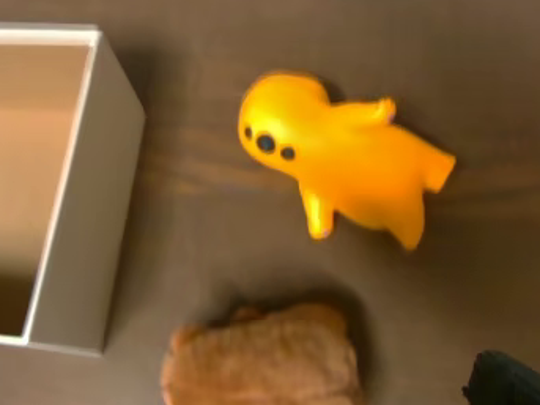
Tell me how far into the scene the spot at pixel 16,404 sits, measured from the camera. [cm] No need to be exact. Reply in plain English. About 32 cm.
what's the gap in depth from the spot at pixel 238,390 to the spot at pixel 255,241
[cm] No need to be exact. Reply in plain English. I'd say 11 cm.
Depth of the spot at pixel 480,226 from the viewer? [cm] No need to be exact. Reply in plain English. I'd say 35 cm.
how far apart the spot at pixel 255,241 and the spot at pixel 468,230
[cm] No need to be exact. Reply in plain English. About 14 cm apart.
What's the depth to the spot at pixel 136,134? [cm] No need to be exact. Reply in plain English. Somewhere near 37 cm.
